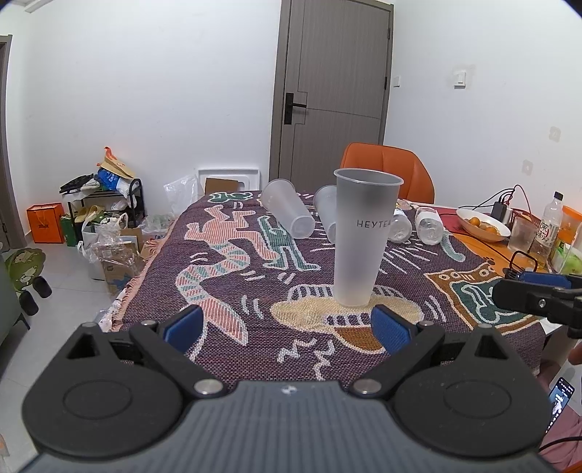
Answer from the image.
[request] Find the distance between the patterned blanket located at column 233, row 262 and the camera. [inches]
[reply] roughly 17.2in
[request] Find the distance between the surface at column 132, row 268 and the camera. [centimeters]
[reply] roughly 119.2cm
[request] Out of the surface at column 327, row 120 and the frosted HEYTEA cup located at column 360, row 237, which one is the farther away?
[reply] the surface at column 327, row 120
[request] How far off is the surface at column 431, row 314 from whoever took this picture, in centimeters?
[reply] roughly 34.9cm
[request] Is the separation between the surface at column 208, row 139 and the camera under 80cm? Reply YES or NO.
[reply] NO
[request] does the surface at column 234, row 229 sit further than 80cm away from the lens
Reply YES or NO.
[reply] NO
